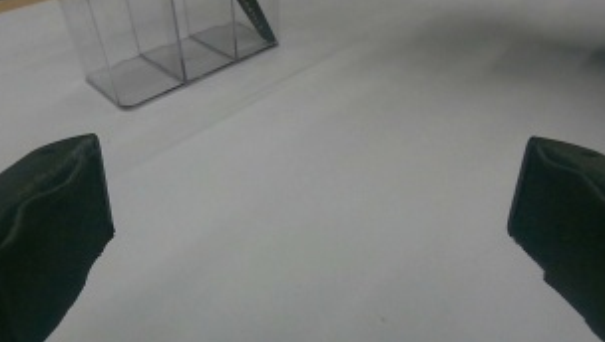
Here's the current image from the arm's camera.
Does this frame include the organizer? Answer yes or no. Yes
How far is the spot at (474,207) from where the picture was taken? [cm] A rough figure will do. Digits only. 20
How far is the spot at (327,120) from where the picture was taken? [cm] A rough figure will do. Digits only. 25
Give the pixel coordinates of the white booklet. Not in view
